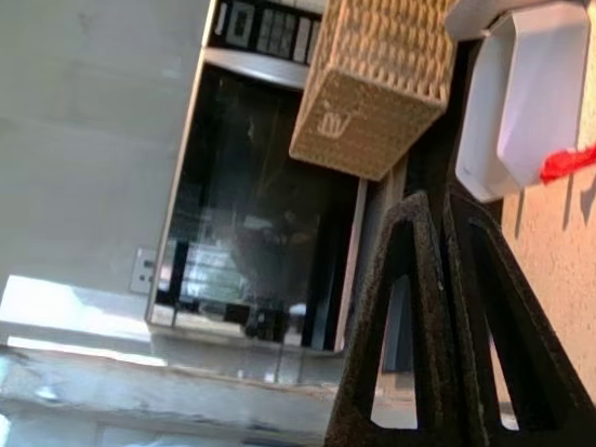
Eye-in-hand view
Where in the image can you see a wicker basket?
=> (381, 53)
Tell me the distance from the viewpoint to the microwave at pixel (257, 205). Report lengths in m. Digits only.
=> 1.008
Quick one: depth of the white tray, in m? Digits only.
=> 0.506
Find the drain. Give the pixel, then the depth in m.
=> Can't see any drain
